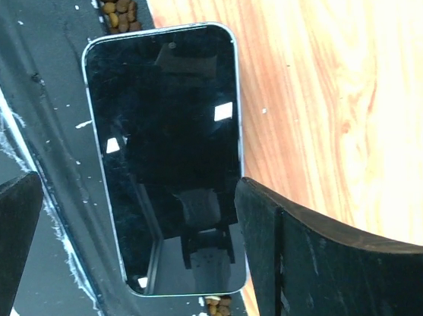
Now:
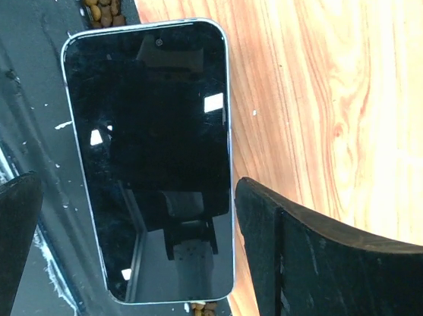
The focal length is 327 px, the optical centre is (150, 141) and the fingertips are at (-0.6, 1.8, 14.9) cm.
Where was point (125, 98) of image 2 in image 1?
[141, 98]
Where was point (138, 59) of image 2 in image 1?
[153, 61]
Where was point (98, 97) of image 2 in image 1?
[116, 97]
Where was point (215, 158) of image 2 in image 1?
[226, 155]
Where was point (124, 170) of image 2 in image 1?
[140, 165]
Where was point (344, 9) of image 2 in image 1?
[348, 10]
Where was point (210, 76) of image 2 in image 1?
[221, 76]
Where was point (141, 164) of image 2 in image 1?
[156, 160]
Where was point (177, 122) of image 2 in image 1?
[190, 120]
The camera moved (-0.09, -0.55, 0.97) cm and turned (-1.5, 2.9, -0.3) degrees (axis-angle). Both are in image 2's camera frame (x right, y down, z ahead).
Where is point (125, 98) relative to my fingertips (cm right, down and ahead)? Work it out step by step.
In image 1: (141, 98)
Lens distortion: small
Corrected for the turn = (141, 98) rotated by (1.5, -2.9, 0.3) degrees = (125, 89)
Disparity in y = 89 - 98 = -9 px, too small to triangulate
Estimated depth ≈ 14.7 cm
Right of the camera = (x - centre x) * depth / focal length = (125 - 150) * 14.7 / 327 = -1.1 cm
Down from the camera = (y - centre y) * depth / focal length = (98 - 141) * 14.7 / 327 = -1.9 cm
From the fingertips = (right, down, depth) - fingertips = (-1.1, -1.9, 14.7) - (-0.6, 1.8, 14.9) = (-0.5, -3.7, -0.2) cm
Between the fingers? no
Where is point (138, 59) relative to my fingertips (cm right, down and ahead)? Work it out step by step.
In image 1: (153, 61)
Lens distortion: small
Corrected for the turn = (153, 61) rotated by (1.5, -2.9, 0.3) degrees = (137, 52)
Disparity in y = 52 - 59 = -7 px, too small to triangulate
Estimated depth ≈ 14.1 cm
Right of the camera = (x - centre x) * depth / focal length = (138 - 150) * 14.1 / 327 = -0.5 cm
Down from the camera = (y - centre y) * depth / focal length = (59 - 141) * 14.1 / 327 = -3.5 cm
From the fingertips = (right, down, depth) - fingertips = (-0.5, -3.5, 14.1) - (-0.6, 1.8, 14.9) = (0.1, -5.3, -0.8) cm
Between the fingers? no
